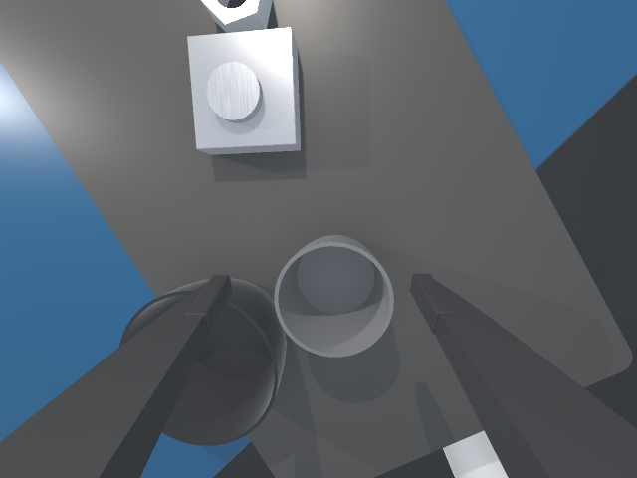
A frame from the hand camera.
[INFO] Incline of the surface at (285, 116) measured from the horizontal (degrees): 0
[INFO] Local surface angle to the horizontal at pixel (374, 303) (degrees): 87
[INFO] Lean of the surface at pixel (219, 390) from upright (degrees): 13
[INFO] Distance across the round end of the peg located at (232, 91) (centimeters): 3.5
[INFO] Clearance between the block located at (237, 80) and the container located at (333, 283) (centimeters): 6.5
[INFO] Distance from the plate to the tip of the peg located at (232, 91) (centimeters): 0.7
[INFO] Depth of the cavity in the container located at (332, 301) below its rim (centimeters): 5.2
